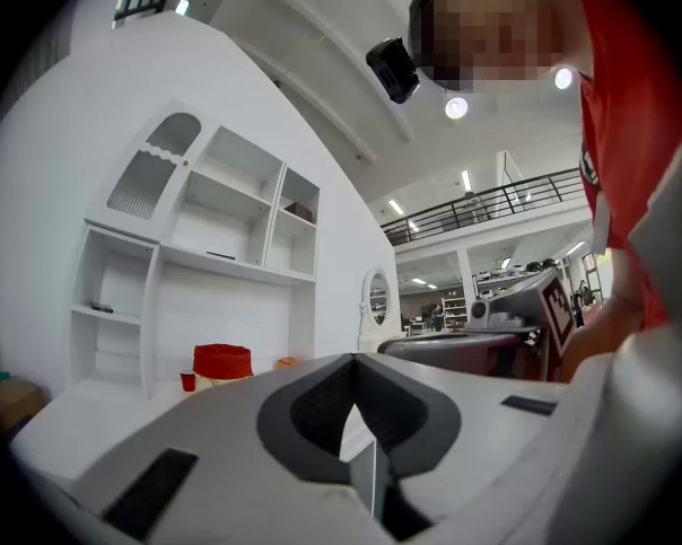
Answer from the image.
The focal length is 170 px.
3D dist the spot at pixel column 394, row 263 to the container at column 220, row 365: 2.3 m
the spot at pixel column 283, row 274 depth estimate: 0.7 m
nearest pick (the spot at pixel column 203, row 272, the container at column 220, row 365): the container at column 220, row 365
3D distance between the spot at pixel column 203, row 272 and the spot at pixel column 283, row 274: 0.4 m
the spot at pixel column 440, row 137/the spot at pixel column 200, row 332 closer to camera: the spot at pixel column 200, row 332
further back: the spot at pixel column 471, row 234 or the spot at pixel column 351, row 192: the spot at pixel column 471, row 234
